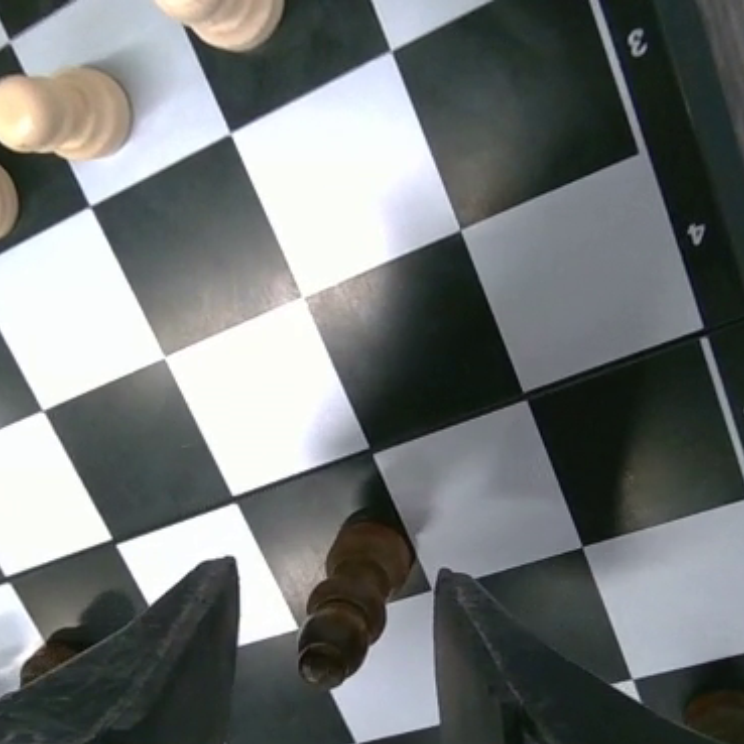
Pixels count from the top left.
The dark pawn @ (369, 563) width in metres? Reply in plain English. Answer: That'd be about 0.014 meters.
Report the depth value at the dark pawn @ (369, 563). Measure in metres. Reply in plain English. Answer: 0.166 meters.
